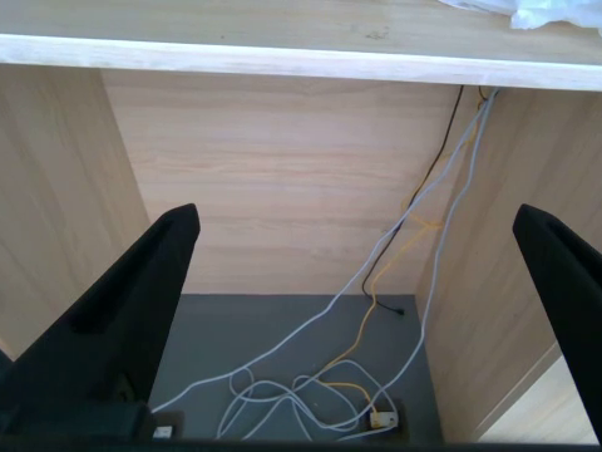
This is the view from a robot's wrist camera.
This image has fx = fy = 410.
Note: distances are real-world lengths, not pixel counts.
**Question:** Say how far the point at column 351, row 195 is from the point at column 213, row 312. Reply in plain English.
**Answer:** The real-world distance between the point at column 351, row 195 and the point at column 213, row 312 is approximately 0.545 metres.

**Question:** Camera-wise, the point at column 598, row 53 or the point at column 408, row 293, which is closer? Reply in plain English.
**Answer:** Between the point at column 598, row 53 and the point at column 408, row 293, the one that comes first in depth is the point at column 598, row 53.

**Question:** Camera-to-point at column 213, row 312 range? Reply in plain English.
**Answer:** From the lens, the point at column 213, row 312 is about 1.242 metres away.

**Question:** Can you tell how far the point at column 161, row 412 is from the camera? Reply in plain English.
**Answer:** From where the picture was taken, the point at column 161, row 412 is about 1.071 metres away.

